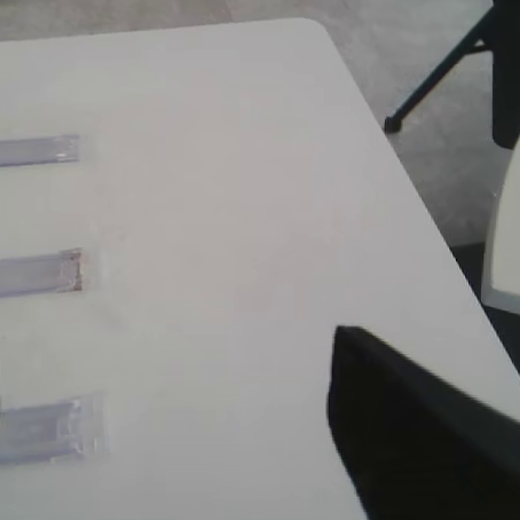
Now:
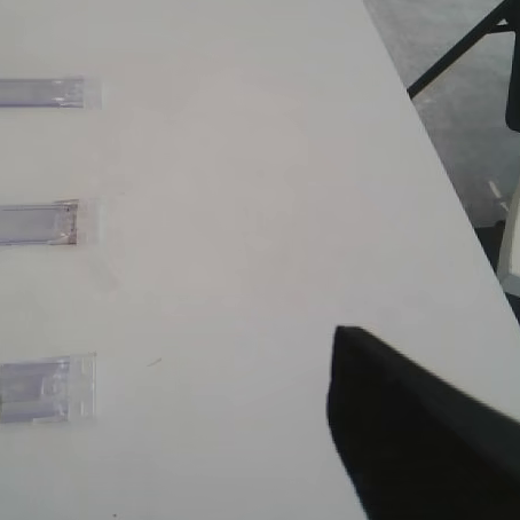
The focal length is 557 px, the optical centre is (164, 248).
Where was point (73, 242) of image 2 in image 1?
[79, 288]
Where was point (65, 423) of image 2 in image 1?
[81, 459]
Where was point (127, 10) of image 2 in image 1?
[116, 68]
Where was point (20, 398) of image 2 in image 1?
[38, 439]
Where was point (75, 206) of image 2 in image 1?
[78, 254]
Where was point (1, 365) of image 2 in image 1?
[19, 409]
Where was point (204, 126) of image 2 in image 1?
[194, 170]
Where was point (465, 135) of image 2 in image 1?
[456, 152]
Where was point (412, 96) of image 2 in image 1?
[401, 118]
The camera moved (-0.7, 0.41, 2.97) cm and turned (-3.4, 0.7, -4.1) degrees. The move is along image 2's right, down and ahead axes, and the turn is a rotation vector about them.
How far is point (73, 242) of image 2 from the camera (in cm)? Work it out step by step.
In image 1: (79, 288)
Lens distortion: small
Without the rotation = (79, 288) rotated by (3.4, -0.7, 4.1) degrees = (71, 249)
Disparity in y = 249 - 242 = 7 px, too small to triangulate
Depth ~ 39.3 cm
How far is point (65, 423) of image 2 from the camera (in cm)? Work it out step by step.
In image 1: (81, 459)
Lens distortion: small
Without the rotation = (81, 459) rotated by (3.4, -0.7, 4.1) degrees = (62, 416)
Disparity in y = 416 - 423 = -7 px, too small to triangulate
Depth ~ 31.5 cm
